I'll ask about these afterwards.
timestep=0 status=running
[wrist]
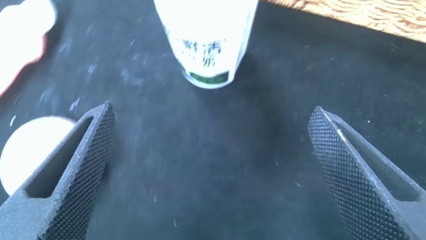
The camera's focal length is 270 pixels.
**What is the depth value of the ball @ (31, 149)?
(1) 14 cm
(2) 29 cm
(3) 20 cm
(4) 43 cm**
(3)

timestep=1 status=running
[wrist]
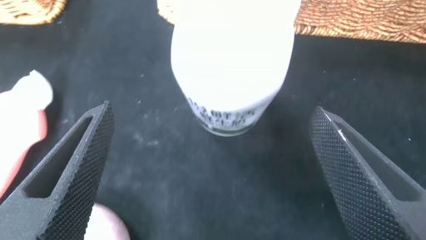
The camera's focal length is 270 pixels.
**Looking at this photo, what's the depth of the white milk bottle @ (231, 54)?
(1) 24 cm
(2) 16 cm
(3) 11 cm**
(3)

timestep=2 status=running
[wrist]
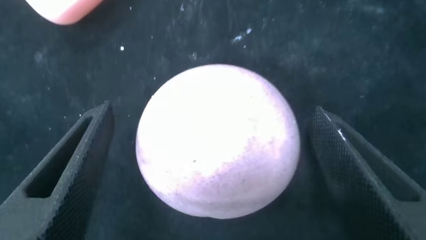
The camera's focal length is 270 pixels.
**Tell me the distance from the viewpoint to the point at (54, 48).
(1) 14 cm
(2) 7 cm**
(1)

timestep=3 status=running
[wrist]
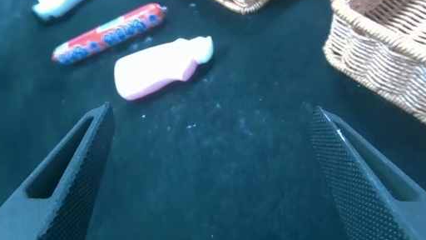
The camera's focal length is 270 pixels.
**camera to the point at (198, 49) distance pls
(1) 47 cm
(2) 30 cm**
(2)

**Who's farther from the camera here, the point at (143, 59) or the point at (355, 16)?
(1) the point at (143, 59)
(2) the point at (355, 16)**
(1)

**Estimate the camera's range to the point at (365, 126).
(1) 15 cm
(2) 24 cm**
(2)

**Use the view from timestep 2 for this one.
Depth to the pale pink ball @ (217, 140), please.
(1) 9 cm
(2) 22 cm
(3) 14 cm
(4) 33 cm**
(1)

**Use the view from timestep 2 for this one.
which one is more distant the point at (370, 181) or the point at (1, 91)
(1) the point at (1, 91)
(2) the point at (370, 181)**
(1)

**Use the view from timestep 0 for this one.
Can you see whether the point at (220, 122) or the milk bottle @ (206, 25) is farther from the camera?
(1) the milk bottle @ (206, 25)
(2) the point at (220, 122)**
(2)

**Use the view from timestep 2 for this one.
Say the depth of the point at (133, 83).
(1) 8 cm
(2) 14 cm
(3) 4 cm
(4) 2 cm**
(2)

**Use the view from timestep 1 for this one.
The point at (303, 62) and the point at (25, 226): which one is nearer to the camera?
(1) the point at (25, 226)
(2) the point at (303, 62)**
(1)

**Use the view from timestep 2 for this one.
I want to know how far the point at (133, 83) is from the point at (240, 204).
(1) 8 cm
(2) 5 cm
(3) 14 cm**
(1)

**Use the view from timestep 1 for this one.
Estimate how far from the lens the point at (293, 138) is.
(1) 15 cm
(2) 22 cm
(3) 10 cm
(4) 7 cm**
(2)

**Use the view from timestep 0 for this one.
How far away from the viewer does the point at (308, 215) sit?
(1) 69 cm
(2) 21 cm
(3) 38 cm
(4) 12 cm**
(2)

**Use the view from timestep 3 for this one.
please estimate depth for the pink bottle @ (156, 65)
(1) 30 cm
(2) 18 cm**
(1)

